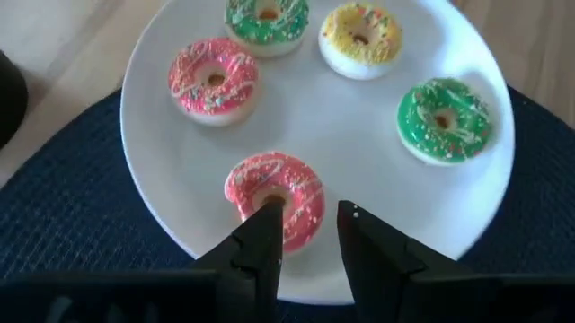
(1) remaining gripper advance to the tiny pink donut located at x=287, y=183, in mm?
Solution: 23
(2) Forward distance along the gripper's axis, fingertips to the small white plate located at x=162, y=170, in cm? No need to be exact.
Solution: 3
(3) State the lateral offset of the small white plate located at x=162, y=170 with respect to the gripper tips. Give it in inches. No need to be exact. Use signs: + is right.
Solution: -3
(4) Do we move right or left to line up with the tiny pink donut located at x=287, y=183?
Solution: left
